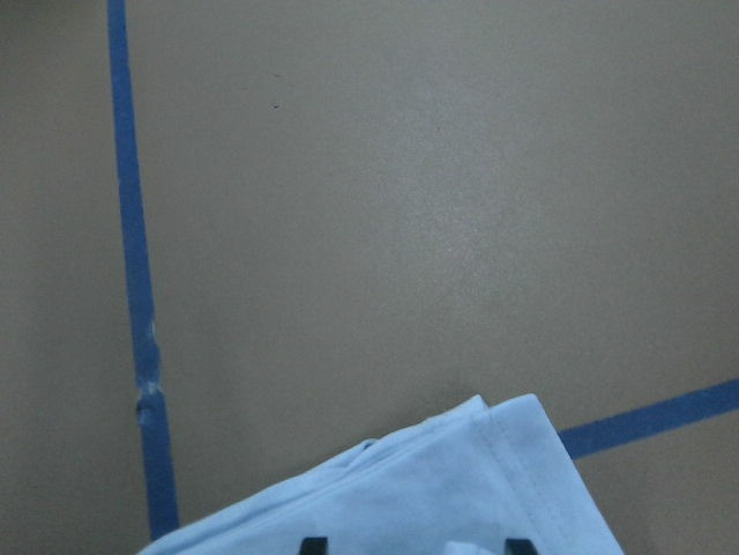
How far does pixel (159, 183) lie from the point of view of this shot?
9.8 inches
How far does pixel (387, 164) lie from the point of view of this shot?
9.7 inches
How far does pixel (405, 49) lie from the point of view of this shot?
11.0 inches
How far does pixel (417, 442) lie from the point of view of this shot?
7.4 inches
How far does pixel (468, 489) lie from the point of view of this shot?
7.1 inches
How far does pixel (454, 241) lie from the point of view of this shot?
8.9 inches
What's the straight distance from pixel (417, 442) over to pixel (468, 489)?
0.9 inches
